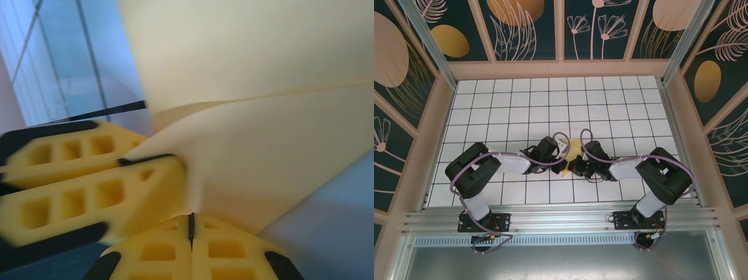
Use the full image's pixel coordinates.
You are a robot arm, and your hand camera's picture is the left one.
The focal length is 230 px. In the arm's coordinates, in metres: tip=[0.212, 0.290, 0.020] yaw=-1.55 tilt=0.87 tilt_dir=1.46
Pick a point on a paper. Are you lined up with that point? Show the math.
Paper: at (263, 158)
Where the gripper would land, going straight down: (206, 218)
Offset right in the image ≈ 0.023 m
Offset up in the image ≈ 0.036 m
Image right, in the arm's axes = (cos(yaw), sin(yaw)) = (cos(-1.55), sin(-1.55)) = (0.021, -1.000)
Image up, in the arm's axes = (-sin(yaw), cos(yaw)) = (1.000, 0.021)
Move = offset right * image right + offset up * image up = 0.023 * (0.021, -1.000) + 0.036 * (1.000, 0.021) = (0.036, -0.022) m
Target = tip + move = (0.212, 0.290) + (0.036, -0.022) = (0.248, 0.268) m
Length of the move = sqrt(0.036^2 + (-0.022)^2) = 0.042 m
Lined up (within 0.02 m)? 0.042 >= 0.02, so no
